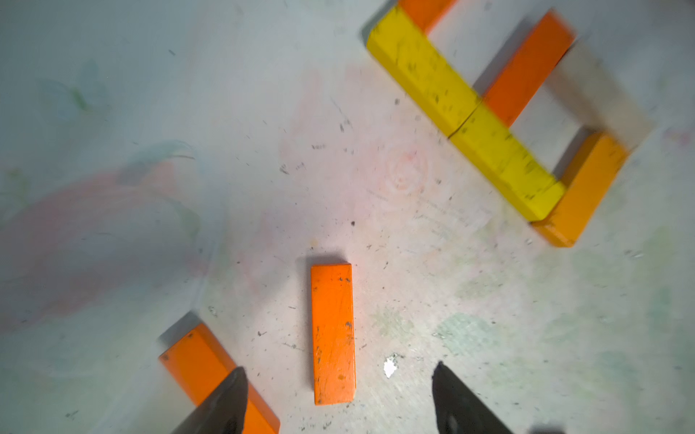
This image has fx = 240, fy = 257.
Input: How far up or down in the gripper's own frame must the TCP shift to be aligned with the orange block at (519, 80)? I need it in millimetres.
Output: Move the gripper 99 millimetres up.
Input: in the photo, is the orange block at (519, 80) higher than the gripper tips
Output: Yes.
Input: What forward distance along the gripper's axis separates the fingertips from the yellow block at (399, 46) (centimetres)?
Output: The yellow block at (399, 46): 13.9 centimetres.
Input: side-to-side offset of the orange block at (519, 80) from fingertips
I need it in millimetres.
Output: From here, 129 millimetres right.
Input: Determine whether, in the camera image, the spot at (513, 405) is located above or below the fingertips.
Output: The spot at (513, 405) appears below the fingertips in the camera image.
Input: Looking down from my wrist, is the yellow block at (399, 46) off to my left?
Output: No
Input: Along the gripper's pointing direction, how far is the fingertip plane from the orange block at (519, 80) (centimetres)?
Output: 13.9 centimetres or so.
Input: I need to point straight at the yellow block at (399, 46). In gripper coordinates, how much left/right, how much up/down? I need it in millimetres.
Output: Shift 40 millimetres right and 118 millimetres up.
